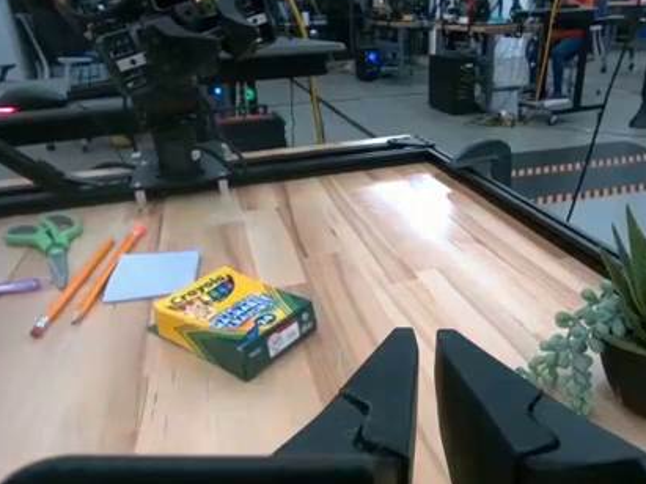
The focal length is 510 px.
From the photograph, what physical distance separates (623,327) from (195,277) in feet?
1.206

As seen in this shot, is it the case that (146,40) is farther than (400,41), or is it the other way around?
(400,41)

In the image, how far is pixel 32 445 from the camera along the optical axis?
31.6 cm

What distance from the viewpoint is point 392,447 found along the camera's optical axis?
0.059m

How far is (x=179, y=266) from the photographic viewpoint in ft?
1.673

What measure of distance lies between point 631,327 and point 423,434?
13.2 centimetres

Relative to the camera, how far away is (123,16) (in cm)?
55.9

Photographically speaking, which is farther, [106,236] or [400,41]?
[400,41]

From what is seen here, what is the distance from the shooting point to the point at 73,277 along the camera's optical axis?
0.519 metres

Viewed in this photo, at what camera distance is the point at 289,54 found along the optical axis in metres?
1.155

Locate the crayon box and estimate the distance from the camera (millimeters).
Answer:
(230, 324), 372 millimeters

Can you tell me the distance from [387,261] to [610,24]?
17.554ft

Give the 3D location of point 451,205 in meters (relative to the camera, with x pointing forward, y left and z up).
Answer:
(0.619, -0.160, 0.045)

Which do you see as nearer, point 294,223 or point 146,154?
point 294,223

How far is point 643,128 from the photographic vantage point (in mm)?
4414

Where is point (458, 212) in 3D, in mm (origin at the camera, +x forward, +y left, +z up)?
(596, -162, 34)

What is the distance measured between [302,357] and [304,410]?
5.4 cm

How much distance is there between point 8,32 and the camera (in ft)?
18.216
